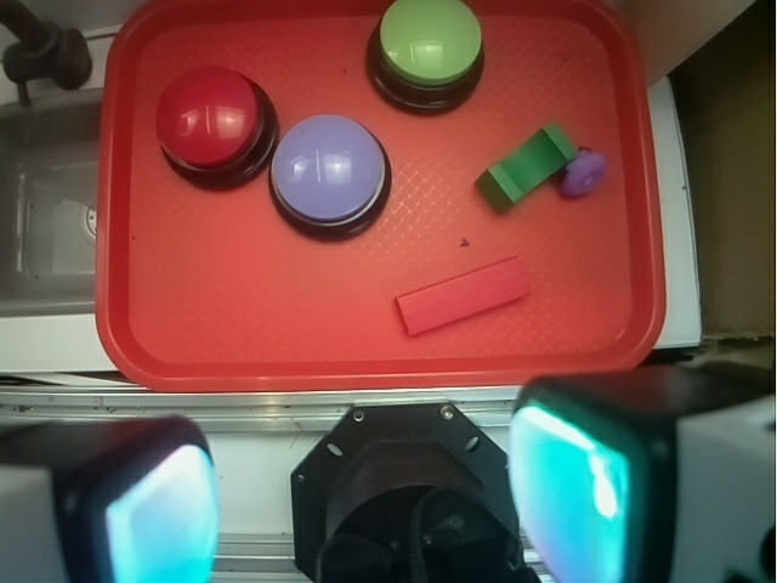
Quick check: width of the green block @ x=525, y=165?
30 mm
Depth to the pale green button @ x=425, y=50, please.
267 mm
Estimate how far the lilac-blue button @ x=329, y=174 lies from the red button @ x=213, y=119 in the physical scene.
89 mm
